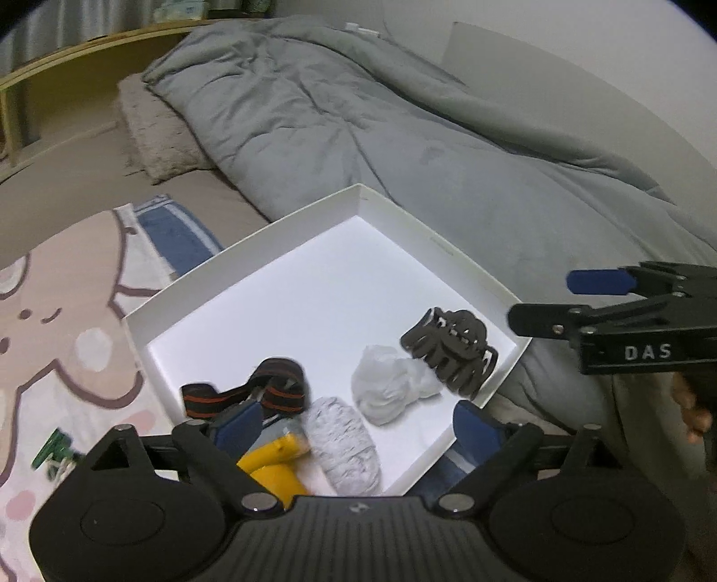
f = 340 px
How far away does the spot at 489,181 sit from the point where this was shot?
About 0.367 metres
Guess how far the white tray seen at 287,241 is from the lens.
About 0.371 metres
